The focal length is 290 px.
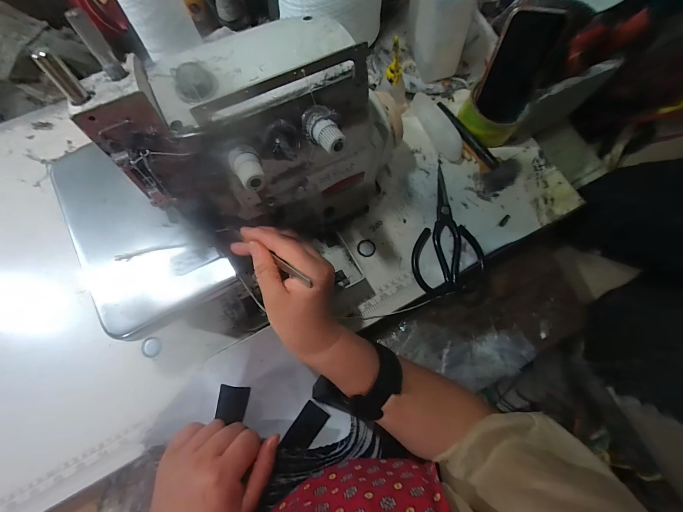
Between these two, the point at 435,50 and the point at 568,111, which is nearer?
the point at 435,50

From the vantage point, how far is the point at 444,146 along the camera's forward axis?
1.365 ft

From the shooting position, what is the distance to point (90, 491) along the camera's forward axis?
0.360 m

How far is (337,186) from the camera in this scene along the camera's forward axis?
13.47 inches

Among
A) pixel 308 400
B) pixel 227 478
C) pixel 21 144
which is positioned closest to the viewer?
pixel 227 478

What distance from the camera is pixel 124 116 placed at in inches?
7.41

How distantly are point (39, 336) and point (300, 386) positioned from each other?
1.246 ft

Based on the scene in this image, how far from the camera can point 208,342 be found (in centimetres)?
37.6

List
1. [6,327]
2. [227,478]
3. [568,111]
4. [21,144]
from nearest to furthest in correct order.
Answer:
[227,478] → [6,327] → [21,144] → [568,111]

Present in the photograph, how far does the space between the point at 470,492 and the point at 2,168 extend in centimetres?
70.1

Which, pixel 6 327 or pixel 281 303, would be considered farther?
pixel 6 327

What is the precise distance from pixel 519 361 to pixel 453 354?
0.335 feet

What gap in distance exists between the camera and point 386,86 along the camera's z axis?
0.420 metres

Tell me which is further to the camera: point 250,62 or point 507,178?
point 507,178

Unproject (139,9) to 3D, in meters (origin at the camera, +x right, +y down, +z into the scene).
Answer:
(-0.242, -0.294, 0.350)

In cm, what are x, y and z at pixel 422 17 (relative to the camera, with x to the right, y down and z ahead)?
(11.4, -33.7, 41.5)

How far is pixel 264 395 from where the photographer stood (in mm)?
332

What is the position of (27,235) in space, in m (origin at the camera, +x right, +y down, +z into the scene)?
(-0.439, -0.029, 0.410)

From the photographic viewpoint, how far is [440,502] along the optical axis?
223 mm

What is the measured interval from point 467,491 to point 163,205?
13.47 inches

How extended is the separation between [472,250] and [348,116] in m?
0.258

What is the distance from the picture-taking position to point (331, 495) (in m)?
0.258

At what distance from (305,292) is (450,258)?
0.239 meters
